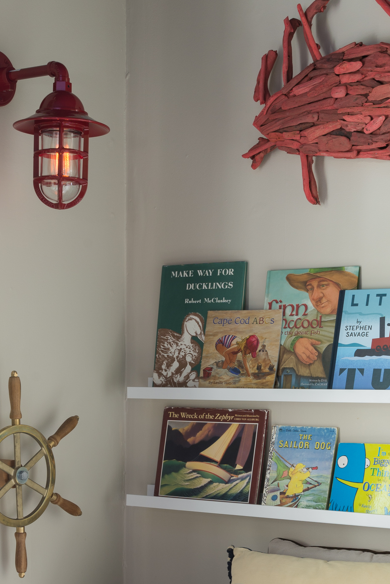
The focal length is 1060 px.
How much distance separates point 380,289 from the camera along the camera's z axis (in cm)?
268

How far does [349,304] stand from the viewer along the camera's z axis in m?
2.72

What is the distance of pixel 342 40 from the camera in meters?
2.80

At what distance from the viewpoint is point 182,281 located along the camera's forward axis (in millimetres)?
3044

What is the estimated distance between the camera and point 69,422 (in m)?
2.82

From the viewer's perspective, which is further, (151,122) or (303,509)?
(151,122)

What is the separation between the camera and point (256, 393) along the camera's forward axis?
8.98 ft

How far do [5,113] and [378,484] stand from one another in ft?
4.41

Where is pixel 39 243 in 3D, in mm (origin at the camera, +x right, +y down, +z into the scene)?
(-420, -131, 2875)

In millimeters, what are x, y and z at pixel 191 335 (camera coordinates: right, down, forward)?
(-10, 123, 2982)

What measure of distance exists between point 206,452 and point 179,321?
1.26 ft

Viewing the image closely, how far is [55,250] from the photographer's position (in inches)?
115

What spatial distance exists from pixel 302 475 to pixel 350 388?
0.26 m

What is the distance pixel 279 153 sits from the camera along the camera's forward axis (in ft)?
9.51

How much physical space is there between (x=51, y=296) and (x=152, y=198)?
0.46 meters

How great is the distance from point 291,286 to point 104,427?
700mm

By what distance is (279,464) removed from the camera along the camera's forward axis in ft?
9.07

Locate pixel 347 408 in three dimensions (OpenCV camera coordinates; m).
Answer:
(0.39, 0.30, 2.72)

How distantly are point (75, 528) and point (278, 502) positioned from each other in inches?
23.9
